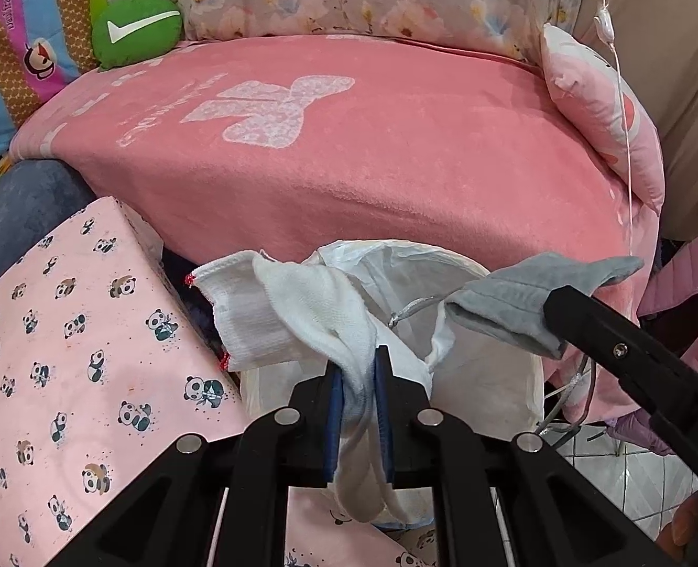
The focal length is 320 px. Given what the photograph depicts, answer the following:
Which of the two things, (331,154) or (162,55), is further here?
(162,55)

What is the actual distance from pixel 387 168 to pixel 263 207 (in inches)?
6.05

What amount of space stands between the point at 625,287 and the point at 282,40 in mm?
960

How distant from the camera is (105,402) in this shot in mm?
210

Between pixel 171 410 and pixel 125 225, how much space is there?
0.263 metres

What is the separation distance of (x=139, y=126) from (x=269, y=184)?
0.987 feet

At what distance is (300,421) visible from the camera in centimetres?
7.7

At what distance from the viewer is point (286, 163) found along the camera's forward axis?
0.343 meters

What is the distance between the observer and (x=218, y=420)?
216 mm

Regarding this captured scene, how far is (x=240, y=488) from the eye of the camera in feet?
0.175

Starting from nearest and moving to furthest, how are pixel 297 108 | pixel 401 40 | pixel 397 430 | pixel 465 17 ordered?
1. pixel 397 430
2. pixel 297 108
3. pixel 465 17
4. pixel 401 40

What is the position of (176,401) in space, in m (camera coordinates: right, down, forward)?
(-0.139, 0.095, 0.221)

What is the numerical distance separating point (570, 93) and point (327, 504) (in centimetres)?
62.7

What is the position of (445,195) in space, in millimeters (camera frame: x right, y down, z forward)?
(102, -92, 322)

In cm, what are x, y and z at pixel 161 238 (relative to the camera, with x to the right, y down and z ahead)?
(-34.6, -8.0, 51.8)

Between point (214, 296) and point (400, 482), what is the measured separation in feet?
0.307

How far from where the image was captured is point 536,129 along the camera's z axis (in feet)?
1.387

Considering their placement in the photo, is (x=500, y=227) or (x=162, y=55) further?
(x=162, y=55)

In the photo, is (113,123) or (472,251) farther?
(113,123)

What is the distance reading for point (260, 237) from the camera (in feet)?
1.340

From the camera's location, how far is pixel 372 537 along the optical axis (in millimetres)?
172

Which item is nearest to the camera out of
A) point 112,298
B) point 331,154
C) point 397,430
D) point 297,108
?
point 397,430

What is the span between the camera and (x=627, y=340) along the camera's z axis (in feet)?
0.254
